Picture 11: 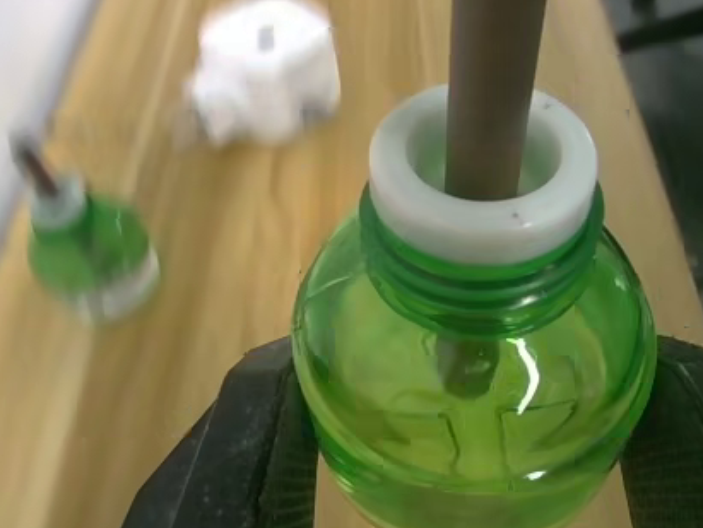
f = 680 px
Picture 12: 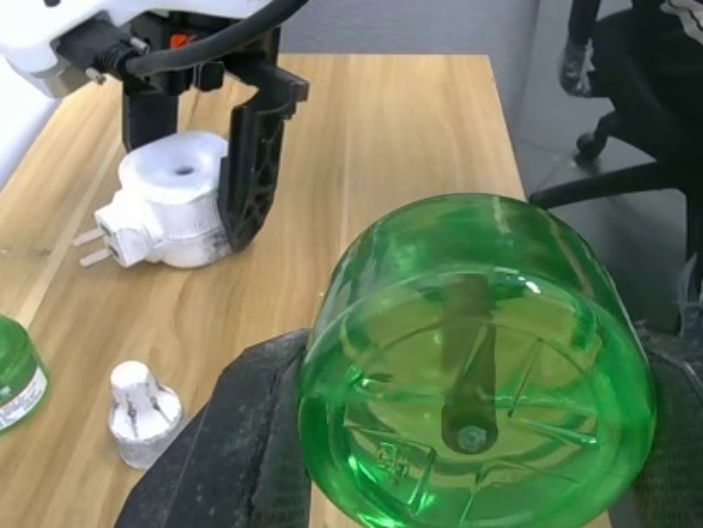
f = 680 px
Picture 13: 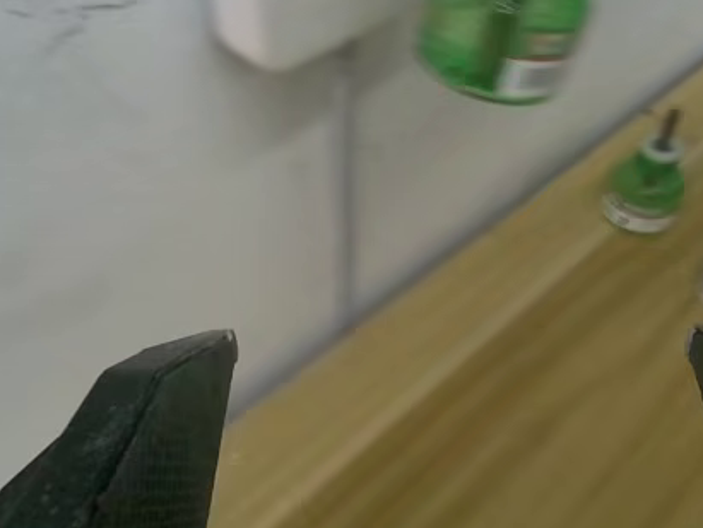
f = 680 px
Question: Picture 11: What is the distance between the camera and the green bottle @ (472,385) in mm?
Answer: 69

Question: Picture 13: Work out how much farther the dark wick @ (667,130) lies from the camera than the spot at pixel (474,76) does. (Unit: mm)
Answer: 181

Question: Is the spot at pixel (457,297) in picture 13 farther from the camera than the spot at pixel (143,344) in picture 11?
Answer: yes

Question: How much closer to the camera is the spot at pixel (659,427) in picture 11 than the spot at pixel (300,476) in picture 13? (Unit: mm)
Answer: 225

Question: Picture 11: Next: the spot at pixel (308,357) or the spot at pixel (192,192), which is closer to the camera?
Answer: spot at pixel (308,357)

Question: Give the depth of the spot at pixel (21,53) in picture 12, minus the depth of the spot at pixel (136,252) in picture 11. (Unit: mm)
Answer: -35

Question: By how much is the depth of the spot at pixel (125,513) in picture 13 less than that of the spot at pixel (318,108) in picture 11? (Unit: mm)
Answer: 257

